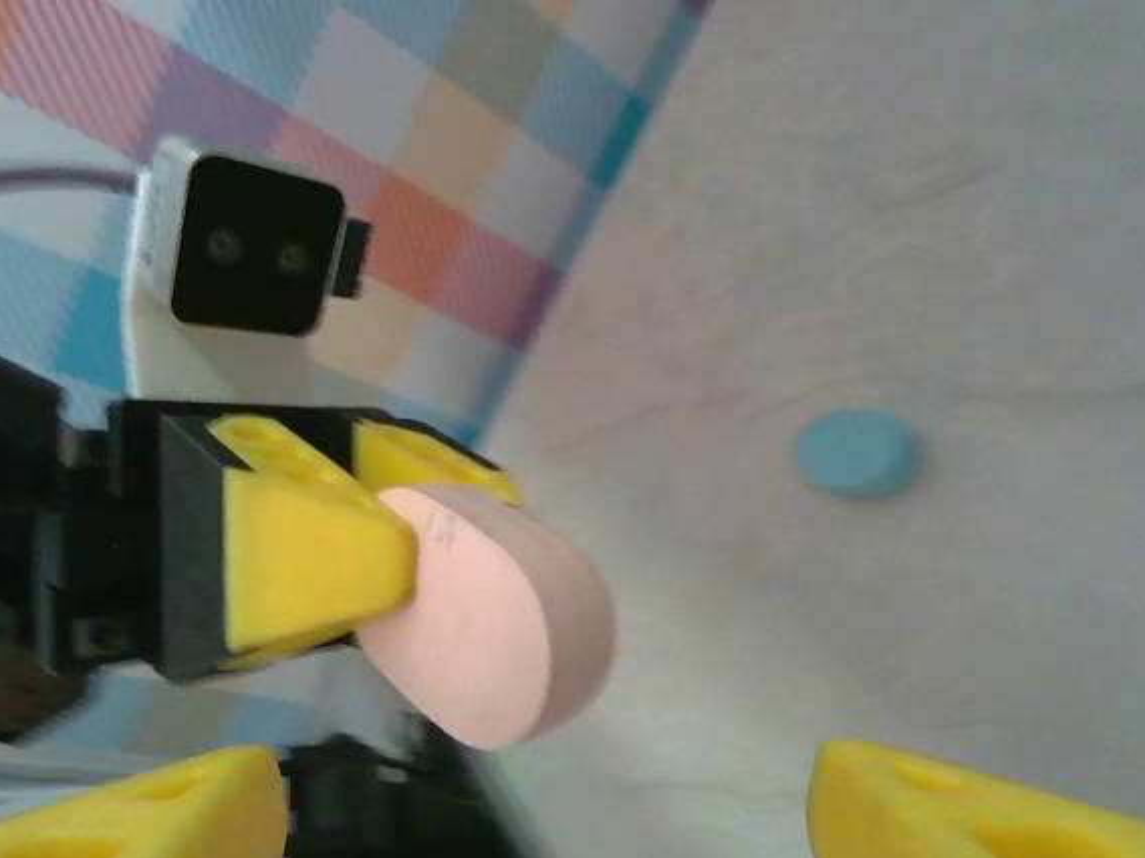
Which of the table @ (944, 242) and the pink case @ (500, 625) is at the greater distance from the camera? Reply in plain English. My answer is the table.
Does the blue case @ (853, 452) fit in 0.03 m of space side to side? No.
What is the distance between the pink case @ (500, 625) and the blue case @ (853, 452), measured point to point? Reply in plain English. 0.302 m
What's the depth to the blue case @ (853, 452)? Reply in plain English. Depth: 0.385 m.
